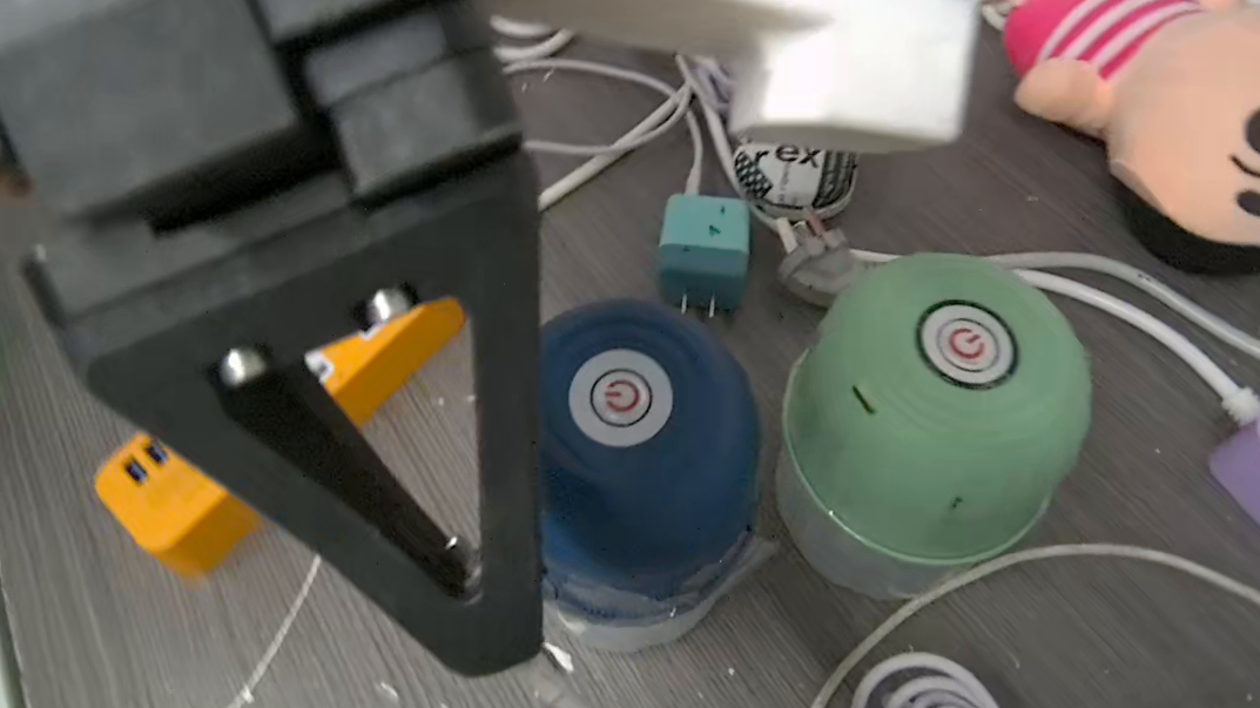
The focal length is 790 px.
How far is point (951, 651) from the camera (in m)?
0.29
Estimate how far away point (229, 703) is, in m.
0.30
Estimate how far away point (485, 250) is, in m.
0.11
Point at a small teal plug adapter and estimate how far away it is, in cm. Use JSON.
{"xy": [705, 221], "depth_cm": 36.7}
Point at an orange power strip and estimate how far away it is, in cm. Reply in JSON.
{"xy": [164, 500], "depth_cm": 30.7}
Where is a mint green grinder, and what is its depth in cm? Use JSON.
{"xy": [940, 388], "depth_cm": 22.3}
